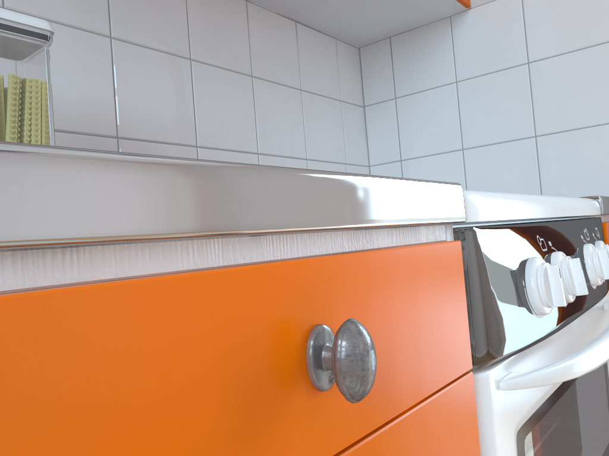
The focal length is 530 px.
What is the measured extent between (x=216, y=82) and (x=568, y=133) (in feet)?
2.77

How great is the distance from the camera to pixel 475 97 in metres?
1.41

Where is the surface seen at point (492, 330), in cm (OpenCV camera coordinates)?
(18, 9, 45)

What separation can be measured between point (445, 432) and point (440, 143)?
3.95ft

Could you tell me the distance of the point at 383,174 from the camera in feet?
5.23

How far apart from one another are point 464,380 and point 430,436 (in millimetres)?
67

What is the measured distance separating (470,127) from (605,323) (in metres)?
0.71

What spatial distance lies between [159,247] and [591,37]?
1346mm

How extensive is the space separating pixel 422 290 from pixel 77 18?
83 centimetres

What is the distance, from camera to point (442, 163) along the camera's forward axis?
147cm

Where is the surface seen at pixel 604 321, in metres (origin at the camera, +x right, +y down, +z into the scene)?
(0.50, 0.16, 0.84)

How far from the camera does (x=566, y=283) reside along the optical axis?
57 cm

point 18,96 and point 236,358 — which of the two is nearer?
point 236,358

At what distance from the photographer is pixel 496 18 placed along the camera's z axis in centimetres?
137

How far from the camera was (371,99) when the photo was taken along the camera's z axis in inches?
63.6

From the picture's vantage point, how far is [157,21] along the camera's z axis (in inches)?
41.4

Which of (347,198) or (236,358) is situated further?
(347,198)

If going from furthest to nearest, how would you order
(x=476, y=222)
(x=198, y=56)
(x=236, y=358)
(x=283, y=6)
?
1. (x=283, y=6)
2. (x=198, y=56)
3. (x=476, y=222)
4. (x=236, y=358)

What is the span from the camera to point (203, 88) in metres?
1.13

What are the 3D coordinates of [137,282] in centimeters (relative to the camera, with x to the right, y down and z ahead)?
(-6, 2, 19)

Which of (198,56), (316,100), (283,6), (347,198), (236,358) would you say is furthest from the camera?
(316,100)

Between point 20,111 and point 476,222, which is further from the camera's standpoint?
point 476,222

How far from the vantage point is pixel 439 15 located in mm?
1442
